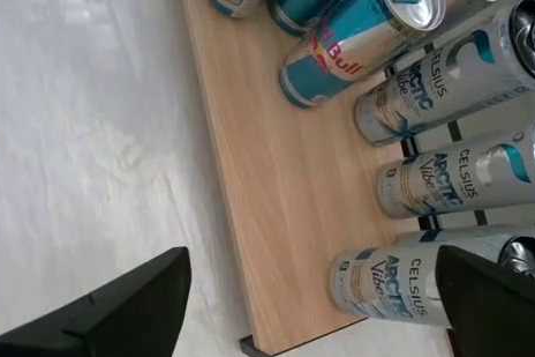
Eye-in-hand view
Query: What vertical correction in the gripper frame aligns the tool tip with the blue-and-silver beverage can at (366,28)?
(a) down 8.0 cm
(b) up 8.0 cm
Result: b
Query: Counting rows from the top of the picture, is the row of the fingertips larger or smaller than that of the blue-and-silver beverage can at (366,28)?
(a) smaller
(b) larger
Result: b
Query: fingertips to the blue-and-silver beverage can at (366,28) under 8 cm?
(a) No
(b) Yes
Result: a
